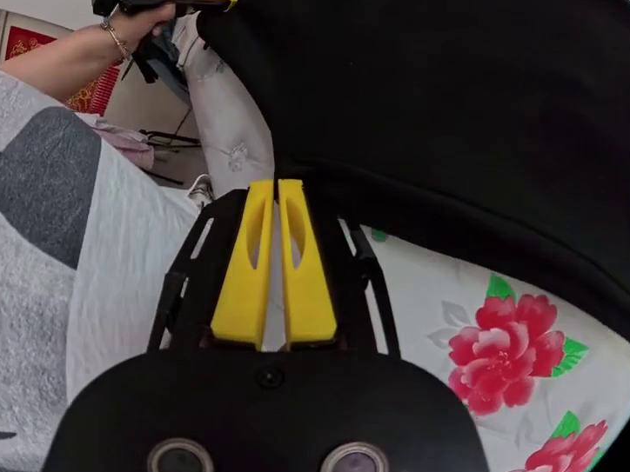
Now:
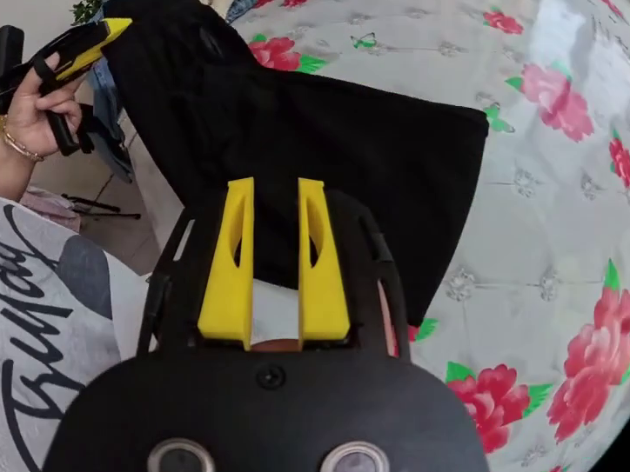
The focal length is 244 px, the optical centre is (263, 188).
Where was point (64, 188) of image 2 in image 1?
[143, 123]
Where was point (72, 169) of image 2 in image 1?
[148, 106]
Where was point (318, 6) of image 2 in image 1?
out of view
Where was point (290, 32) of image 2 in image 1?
out of view
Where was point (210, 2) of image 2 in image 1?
out of view
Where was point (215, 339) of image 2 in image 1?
on the gripper
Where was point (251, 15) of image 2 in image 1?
out of view
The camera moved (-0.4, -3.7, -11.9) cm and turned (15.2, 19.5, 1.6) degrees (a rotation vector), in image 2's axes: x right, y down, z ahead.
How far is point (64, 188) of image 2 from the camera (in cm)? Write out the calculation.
Same point in image 1: (143, 123)
Lens distortion: too large to triangulate
Depth ≈ 181.8 cm
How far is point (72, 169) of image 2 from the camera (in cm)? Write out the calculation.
Same point in image 1: (148, 106)
Lens distortion: too large to triangulate
Depth ≈ 184.7 cm
